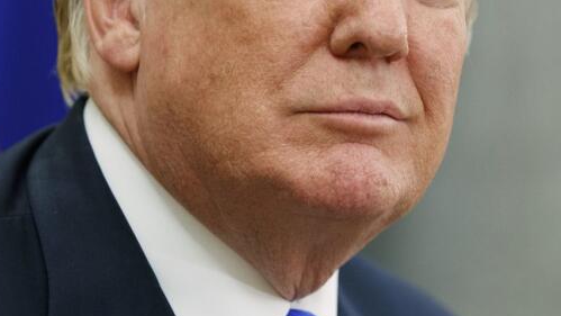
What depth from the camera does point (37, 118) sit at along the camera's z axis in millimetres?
6793

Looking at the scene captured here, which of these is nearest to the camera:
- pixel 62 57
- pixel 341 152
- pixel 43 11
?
pixel 341 152

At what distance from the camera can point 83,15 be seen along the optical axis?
340cm

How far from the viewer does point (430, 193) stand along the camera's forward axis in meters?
8.01

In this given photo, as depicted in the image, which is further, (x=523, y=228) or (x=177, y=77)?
(x=523, y=228)

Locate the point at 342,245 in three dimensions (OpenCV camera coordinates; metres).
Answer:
(0.06, 0.08, 3.21)

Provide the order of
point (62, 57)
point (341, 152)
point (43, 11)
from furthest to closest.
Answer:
point (43, 11) > point (62, 57) > point (341, 152)

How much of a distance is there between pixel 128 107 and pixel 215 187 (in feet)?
0.64

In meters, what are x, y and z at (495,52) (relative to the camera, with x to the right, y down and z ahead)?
(0.49, -0.24, 7.92)

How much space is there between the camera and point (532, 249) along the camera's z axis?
787 cm

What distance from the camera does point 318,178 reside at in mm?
3007

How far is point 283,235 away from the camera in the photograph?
3144mm

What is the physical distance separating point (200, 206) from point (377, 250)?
4963 millimetres

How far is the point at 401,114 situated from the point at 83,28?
454 mm

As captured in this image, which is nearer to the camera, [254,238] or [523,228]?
[254,238]

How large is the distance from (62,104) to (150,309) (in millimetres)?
3757

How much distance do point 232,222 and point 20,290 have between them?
0.25 m

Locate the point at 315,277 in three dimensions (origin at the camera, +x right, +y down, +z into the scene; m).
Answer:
(0.03, 0.11, 3.28)

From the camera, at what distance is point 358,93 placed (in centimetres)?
304

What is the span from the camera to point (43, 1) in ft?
22.4

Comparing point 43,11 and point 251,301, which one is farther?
point 43,11

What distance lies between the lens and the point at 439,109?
3.21 meters

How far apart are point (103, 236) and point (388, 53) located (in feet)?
0.99
